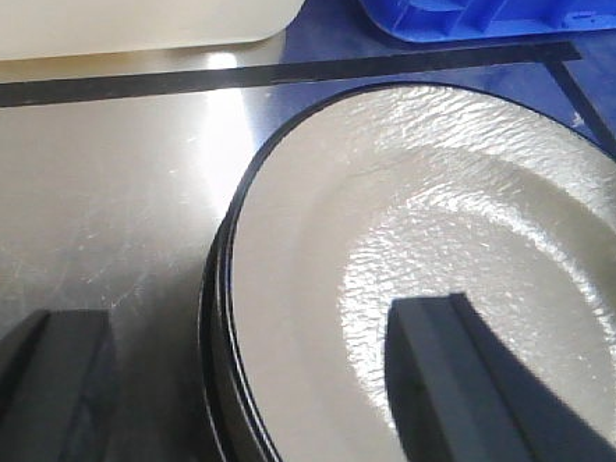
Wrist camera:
Input: Along the viewing direction, how far away is the disk at pixel (463, 234), in mm? Return JSON.
Output: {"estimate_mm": 312}
Input: Along the viewing direction, how far away is the spot at (174, 0), in mm? Return JSON.
Output: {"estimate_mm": 328}
Input: Along the viewing direction, how far away is the spot at (198, 139), in mm? Return JSON.
Output: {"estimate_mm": 361}
